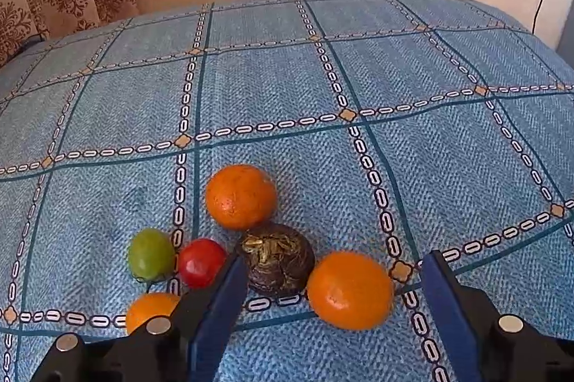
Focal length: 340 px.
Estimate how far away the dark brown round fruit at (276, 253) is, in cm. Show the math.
True size ≈ 3.8 cm
Endpoints: (259, 294), (288, 226)
Size in the image = √((288 − 259)² + (294 − 226)²) = 74 px
Distance from the camera = focal length × true size ÷ size in the image = 340 × 3.8 ÷ 74 = 17.5 cm
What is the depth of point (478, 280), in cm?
17.6
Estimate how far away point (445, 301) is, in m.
0.093
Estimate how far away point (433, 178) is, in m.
0.224
